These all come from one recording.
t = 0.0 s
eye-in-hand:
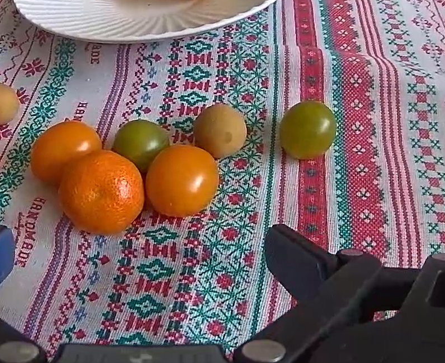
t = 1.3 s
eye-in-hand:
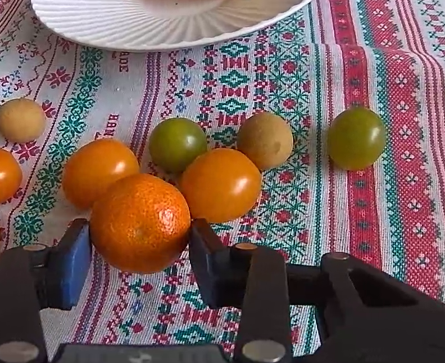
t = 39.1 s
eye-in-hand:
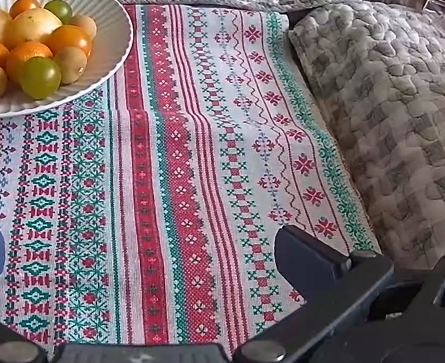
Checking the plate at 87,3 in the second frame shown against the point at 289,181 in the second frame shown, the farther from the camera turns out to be the plate at 87,3 in the second frame shown.
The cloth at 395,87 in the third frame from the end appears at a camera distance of 0.229 m.
